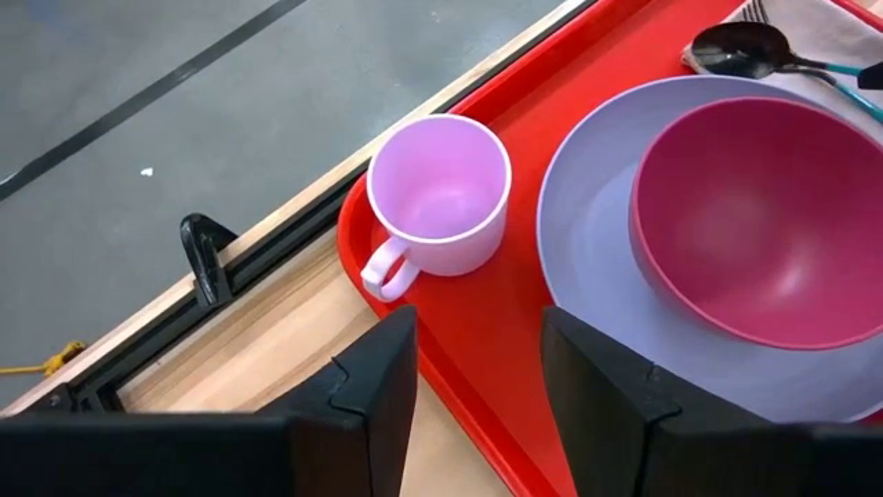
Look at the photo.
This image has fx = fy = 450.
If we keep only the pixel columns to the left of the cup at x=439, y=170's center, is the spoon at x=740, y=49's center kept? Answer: no
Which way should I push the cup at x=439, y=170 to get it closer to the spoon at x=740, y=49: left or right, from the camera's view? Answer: right
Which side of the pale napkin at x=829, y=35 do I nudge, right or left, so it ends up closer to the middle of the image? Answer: right
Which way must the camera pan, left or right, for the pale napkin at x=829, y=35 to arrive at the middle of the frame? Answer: right
